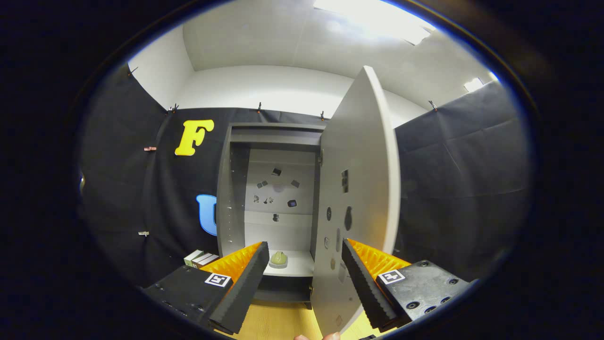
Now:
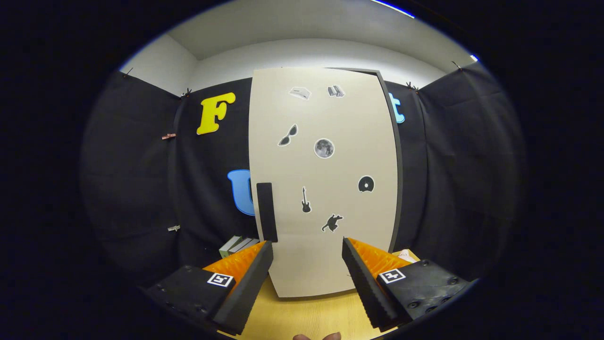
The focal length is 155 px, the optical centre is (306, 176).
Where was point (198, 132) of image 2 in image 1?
[176, 152]
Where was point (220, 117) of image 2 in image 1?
[197, 143]
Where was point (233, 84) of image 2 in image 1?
[215, 111]
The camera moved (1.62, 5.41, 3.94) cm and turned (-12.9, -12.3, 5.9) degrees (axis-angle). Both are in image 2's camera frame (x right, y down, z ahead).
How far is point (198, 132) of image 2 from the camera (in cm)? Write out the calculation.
Same point in image 1: (176, 152)
Lens distortion: too large to triangulate
Estimated depth ≈ 77.9 cm
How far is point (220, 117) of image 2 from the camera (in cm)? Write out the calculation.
Same point in image 1: (197, 143)
Lens distortion: too large to triangulate
Estimated depth ≈ 78.3 cm
